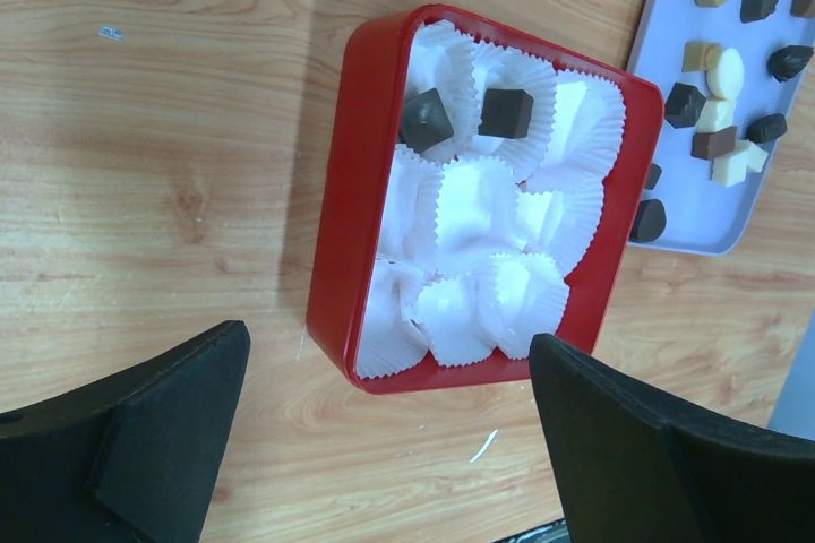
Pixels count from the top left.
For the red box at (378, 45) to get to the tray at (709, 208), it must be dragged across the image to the right.
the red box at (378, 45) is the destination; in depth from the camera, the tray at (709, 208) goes closer
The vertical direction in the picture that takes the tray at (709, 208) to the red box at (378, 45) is up.
